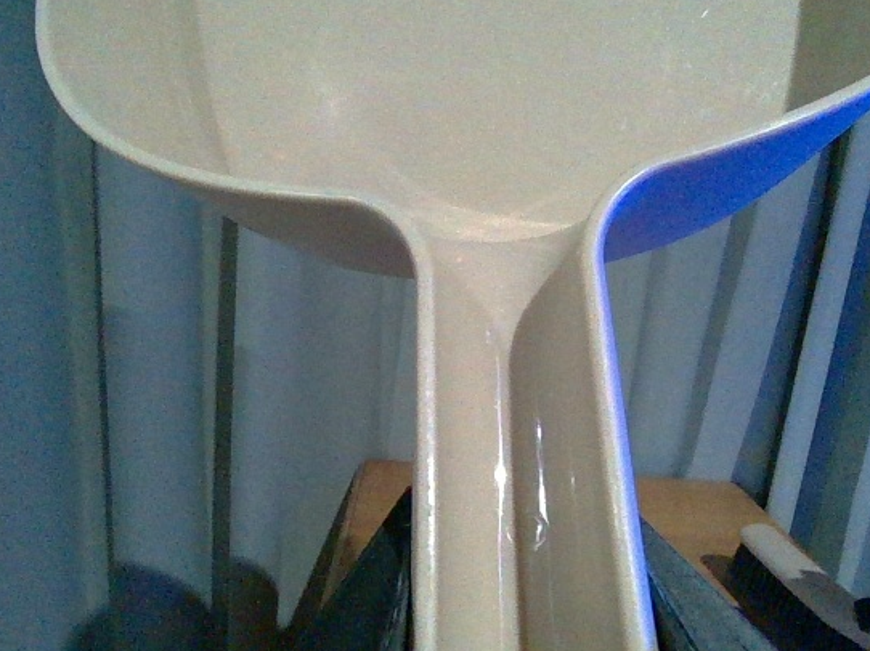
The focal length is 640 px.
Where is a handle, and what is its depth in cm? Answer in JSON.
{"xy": [535, 629], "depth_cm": 8.7}
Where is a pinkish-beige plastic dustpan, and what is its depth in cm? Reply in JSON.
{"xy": [480, 140], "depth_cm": 18.0}
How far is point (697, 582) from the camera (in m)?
0.080
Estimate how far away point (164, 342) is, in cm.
65.2
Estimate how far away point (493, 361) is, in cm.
10.6
